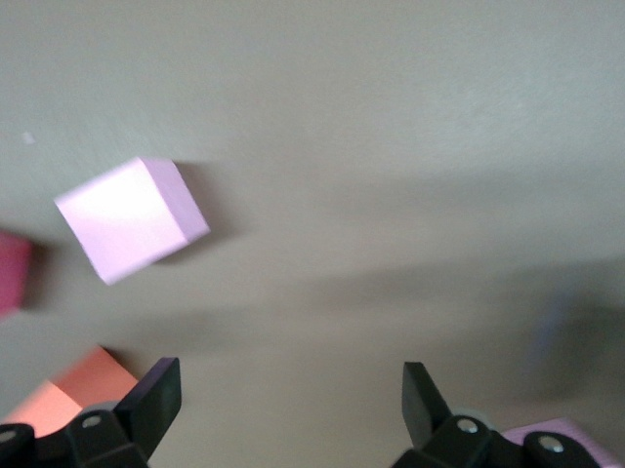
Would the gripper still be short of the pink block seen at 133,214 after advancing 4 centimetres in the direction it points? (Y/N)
Y
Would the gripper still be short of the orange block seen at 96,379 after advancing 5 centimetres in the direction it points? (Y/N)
Y
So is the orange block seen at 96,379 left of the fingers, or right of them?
left
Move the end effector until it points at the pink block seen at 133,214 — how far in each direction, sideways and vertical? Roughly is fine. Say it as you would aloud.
left eleven centimetres / up seven centimetres
